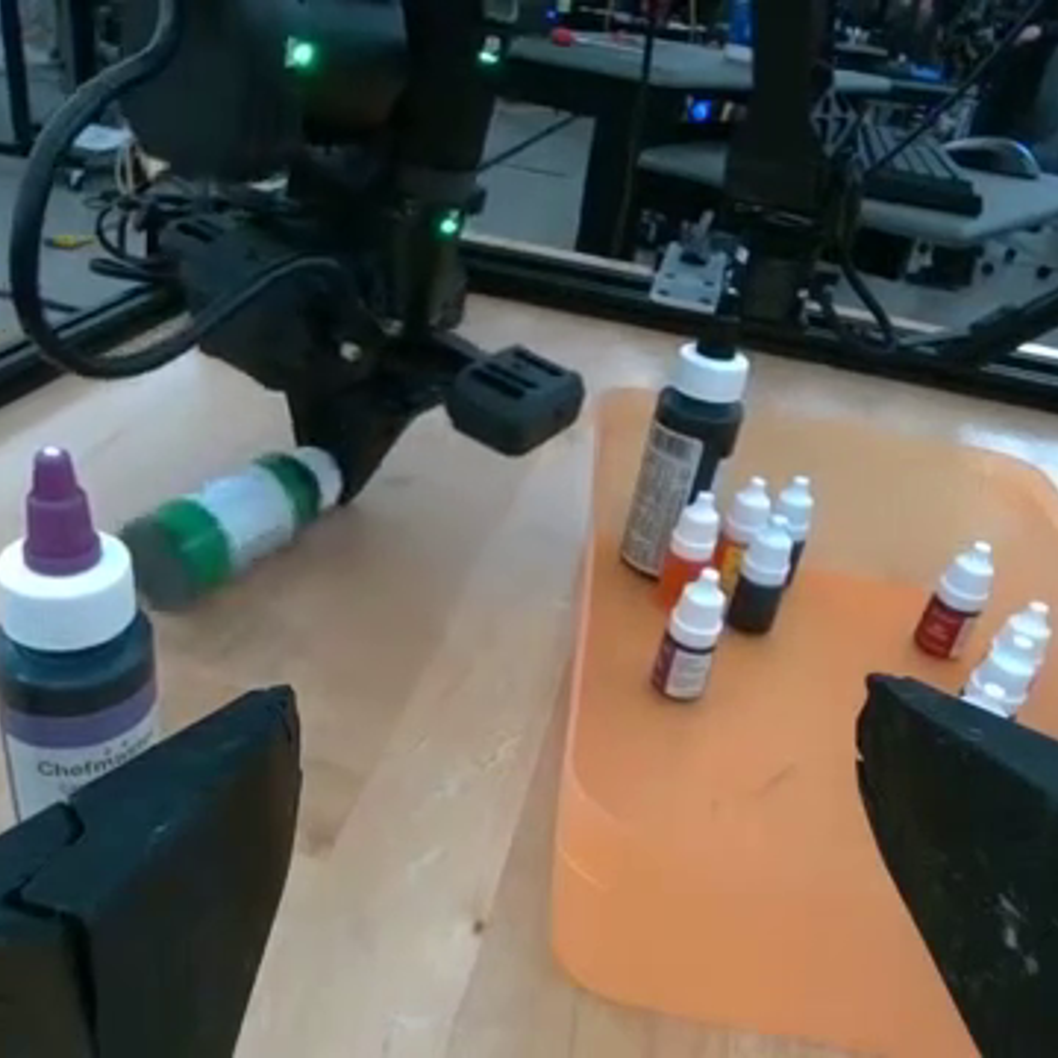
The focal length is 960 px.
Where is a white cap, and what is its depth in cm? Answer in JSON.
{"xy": [706, 377], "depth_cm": 36.0}
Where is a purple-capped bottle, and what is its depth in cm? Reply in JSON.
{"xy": [69, 645], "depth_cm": 20.2}
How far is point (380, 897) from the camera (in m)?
0.25
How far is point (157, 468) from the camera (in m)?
0.43
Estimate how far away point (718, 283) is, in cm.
72.3
